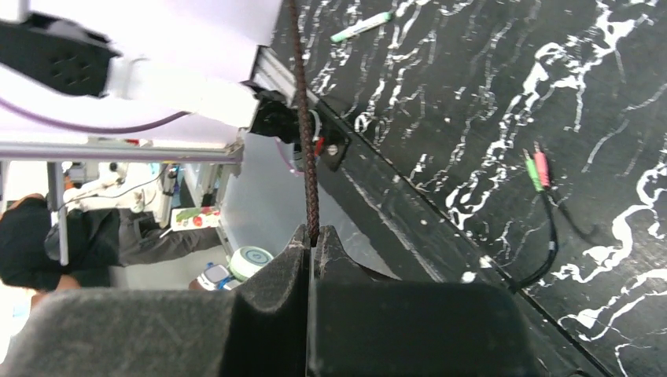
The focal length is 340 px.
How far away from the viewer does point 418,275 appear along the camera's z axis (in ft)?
1.53

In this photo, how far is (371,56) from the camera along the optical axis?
1.715ft

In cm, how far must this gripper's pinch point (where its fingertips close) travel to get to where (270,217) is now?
66.9

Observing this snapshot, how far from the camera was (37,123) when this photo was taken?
68.4cm

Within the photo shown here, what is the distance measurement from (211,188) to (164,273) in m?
1.74

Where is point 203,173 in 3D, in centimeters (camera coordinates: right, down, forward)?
(-41.8, -6.0, 108.8)

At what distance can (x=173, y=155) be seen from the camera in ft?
2.70

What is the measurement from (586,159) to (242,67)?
72.9 cm

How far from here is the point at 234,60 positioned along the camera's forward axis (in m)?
0.79

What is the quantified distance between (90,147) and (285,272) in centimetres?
82.5

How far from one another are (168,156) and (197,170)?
30.9 cm

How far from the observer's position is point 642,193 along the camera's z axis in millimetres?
282

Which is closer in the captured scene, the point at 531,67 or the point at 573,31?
the point at 573,31

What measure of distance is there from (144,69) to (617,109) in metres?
0.50

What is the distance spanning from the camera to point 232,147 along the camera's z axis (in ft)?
3.02

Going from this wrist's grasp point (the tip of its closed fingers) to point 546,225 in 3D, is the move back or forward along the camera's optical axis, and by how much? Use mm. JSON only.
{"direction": "forward", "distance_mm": 191}

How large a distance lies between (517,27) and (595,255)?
0.789ft

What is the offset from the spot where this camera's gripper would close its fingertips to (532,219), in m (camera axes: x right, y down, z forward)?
(0.213, 0.011, 0.201)

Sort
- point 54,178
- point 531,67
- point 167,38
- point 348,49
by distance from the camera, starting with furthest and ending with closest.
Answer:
point 54,178
point 167,38
point 348,49
point 531,67

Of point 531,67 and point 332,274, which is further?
point 531,67

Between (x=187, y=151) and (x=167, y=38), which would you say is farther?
(x=187, y=151)

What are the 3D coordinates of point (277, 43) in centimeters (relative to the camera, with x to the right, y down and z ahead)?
(-12.5, -32.8, 75.0)

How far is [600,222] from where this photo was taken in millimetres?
305

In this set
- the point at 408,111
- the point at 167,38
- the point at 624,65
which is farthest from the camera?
the point at 167,38

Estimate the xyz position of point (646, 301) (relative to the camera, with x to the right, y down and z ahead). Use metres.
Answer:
(0.261, 0.092, 0.283)

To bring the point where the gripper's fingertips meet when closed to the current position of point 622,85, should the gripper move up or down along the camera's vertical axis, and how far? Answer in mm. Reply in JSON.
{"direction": "up", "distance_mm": 109}

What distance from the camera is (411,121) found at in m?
0.47
